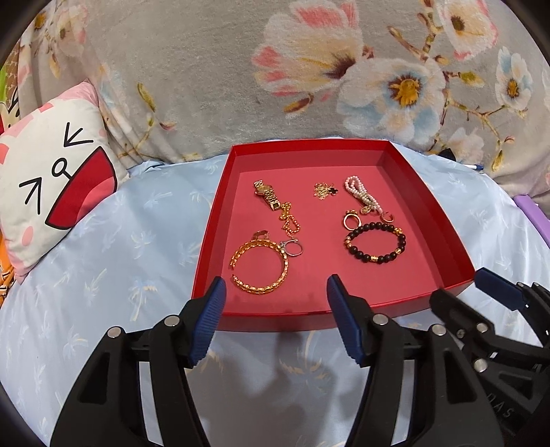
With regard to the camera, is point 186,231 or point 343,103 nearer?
point 186,231

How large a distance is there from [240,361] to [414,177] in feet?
0.912

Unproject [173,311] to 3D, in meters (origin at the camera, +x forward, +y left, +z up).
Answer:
(0.174, 0.098, -0.085)

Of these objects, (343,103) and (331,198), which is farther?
(343,103)

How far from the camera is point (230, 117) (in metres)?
0.351

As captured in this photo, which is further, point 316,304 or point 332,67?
point 332,67

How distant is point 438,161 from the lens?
32.0 centimetres

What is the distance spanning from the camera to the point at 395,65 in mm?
233

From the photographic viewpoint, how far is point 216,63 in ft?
0.872

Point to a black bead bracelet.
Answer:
[375, 241]

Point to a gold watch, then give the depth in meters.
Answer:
(266, 193), 0.268 meters

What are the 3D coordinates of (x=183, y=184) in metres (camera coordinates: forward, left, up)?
(0.317, 0.149, 0.063)

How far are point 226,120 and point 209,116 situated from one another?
0.033 m

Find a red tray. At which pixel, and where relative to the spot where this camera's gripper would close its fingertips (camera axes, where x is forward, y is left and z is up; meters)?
(430,206), offset (0.065, -0.179, 0.053)

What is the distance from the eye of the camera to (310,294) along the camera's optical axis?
0.183 meters

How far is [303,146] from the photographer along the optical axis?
293 mm

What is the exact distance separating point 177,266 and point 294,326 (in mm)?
143

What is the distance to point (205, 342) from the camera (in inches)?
2.96

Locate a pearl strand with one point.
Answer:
[361,191]

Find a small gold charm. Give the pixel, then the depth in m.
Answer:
(325, 189), 0.278 m

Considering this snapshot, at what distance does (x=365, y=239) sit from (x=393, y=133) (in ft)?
0.863

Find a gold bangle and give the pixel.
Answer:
(261, 265)

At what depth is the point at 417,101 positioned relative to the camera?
27.5 centimetres
